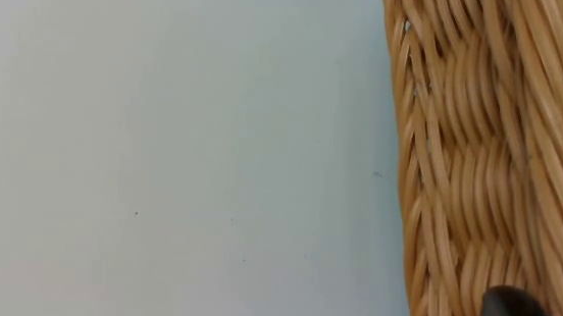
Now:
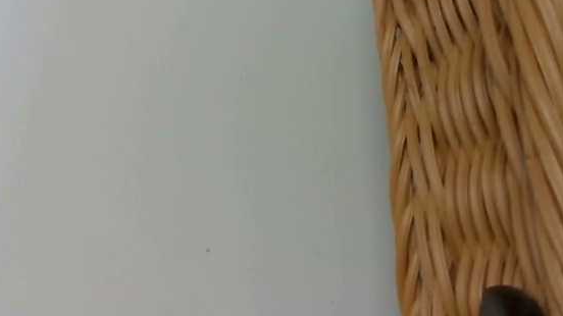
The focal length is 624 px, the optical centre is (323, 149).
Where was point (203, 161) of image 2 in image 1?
[136, 141]
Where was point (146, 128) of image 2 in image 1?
[87, 113]
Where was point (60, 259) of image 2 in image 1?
[13, 217]
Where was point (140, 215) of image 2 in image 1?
[81, 184]
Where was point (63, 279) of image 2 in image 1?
[16, 234]
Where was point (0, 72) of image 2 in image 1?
out of view
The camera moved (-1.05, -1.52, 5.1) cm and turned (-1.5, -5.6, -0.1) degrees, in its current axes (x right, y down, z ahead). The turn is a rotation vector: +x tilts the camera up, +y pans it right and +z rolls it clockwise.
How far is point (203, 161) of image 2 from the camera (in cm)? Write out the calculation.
In image 1: (136, 141)
Lens distortion: small
Without the rotation = (136, 141) rotated by (1.5, 5.6, 0.1) degrees = (201, 125)
Parallax in y = 125 - 161 = -36 px
Pixels from centre = 125 - 149 = -24 px
Depth = (focal length * move down - pixels from centre * move ahead) / parallax = (624 * (-1.52) - (-24) * 5.1) / (-36) = (-948.48 - (-122.4)) / (-36) = -826.08 / (-36) = 22.9 cm
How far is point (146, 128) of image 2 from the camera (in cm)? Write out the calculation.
In image 1: (87, 113)
Lens distortion: small
Without the rotation = (87, 113) rotated by (1.5, 5.6, 0.1) degrees = (154, 98)
Parallax in y = 98 - 128 = -30 px
Pixels from centre = 98 - 149 = -51 px
Depth = (focal length * move down - pixels from centre * move ahead) / parallax = (624 * (-1.52) - (-51) * 5.1) / (-30) = (-948.48 - (-260.1)) / (-30) = -688.38 / (-30) = 22.9 cm
